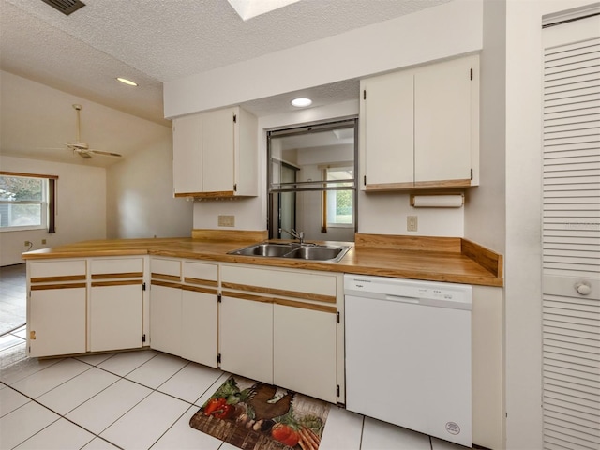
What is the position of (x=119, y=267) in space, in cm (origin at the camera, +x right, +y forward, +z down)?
(-145, 191, 34)

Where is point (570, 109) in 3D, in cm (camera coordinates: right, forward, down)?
(114, 100, -49)

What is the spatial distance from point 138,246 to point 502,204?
255 cm

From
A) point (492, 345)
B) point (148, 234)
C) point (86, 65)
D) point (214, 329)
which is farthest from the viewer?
point (148, 234)

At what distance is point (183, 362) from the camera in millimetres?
1927

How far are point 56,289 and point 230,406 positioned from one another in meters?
1.61

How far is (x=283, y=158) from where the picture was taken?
2461 millimetres

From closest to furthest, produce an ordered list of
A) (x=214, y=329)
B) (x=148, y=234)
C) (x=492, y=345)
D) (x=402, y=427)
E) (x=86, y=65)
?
(x=492, y=345) < (x=402, y=427) < (x=214, y=329) < (x=86, y=65) < (x=148, y=234)

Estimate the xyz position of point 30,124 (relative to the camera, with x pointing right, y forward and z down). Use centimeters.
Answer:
(-426, 375, -159)

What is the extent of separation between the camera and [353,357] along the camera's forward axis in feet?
4.35

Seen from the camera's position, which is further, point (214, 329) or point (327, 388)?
point (214, 329)

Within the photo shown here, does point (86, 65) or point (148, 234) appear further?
point (148, 234)

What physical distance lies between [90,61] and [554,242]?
3.45 meters

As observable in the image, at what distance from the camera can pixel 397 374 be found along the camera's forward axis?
1.24 metres

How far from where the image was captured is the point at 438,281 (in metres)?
1.16

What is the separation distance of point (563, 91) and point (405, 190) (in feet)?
3.07

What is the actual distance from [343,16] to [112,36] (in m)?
1.65

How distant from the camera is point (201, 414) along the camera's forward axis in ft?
4.60

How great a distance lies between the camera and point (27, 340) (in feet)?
5.92

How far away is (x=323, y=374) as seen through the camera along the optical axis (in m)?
1.41

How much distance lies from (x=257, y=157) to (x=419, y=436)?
244 centimetres

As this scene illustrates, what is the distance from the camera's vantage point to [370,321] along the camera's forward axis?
4.20ft

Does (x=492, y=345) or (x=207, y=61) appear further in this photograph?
(x=207, y=61)
